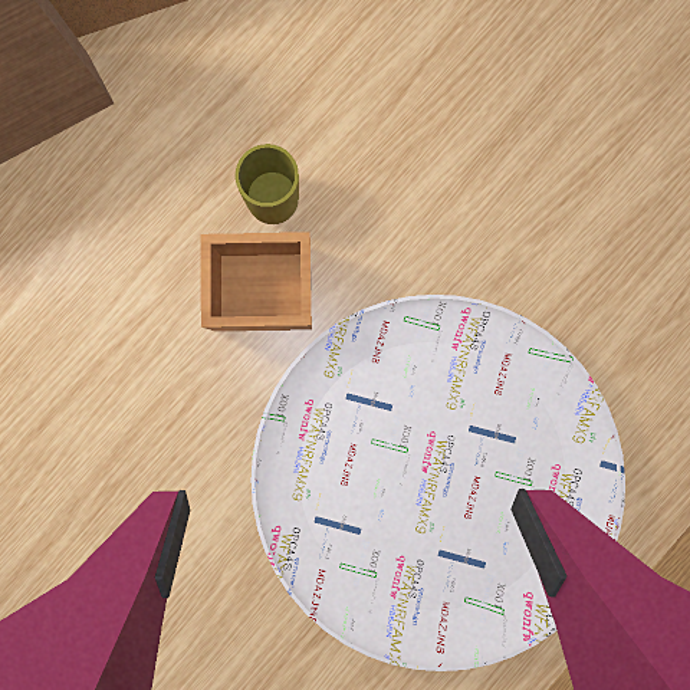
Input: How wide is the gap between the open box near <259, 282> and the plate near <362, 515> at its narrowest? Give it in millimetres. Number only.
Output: 8
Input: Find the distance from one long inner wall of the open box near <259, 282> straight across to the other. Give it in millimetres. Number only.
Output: 52
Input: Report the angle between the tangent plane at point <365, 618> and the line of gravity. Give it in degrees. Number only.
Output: 69
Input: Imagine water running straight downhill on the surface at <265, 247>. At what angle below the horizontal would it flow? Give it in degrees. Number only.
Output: 88
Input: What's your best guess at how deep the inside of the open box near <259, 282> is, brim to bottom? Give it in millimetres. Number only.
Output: 38
